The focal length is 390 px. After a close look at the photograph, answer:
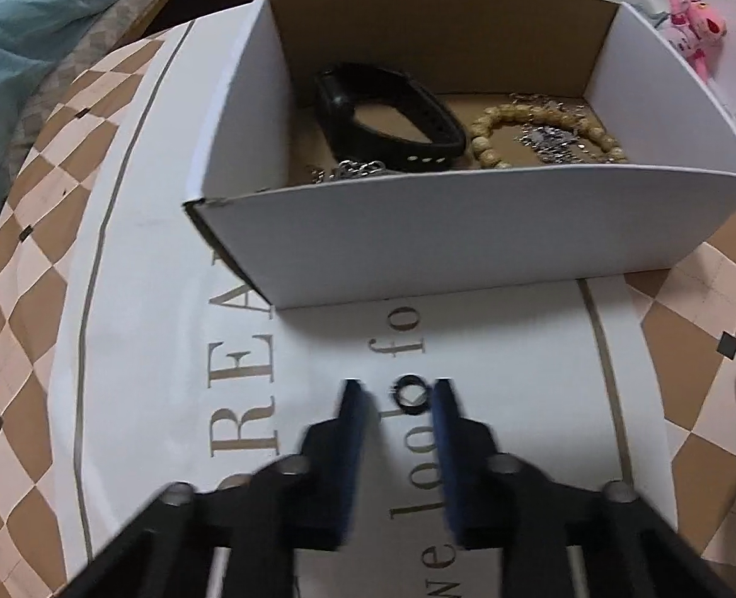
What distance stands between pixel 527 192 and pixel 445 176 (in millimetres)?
23

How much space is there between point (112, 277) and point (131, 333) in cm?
3.5

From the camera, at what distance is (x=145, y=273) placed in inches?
6.25

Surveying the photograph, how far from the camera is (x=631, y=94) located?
5.42 inches

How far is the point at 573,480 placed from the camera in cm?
11.2

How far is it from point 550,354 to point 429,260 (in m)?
0.060

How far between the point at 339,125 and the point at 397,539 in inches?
6.23

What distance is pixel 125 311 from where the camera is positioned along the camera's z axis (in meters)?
0.152

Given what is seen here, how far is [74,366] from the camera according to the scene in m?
0.143

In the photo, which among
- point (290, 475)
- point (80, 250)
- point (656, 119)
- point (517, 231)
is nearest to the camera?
point (290, 475)

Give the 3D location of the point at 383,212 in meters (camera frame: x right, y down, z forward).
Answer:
(0.004, -0.020, 0.090)

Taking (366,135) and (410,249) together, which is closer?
(410,249)

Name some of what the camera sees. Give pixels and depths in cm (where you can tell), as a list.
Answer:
- black band [386,120]
- blue blanket [14,25]
- small black ring [409,396]
- white cardboard box [455,233]: 10.2 cm
- beaded bracelet [544,126]

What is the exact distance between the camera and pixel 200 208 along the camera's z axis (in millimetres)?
83

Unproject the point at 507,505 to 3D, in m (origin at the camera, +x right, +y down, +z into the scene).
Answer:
(0.028, 0.043, 0.069)

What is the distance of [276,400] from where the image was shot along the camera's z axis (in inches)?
5.22

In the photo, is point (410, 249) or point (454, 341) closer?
point (410, 249)

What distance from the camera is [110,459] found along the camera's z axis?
127mm
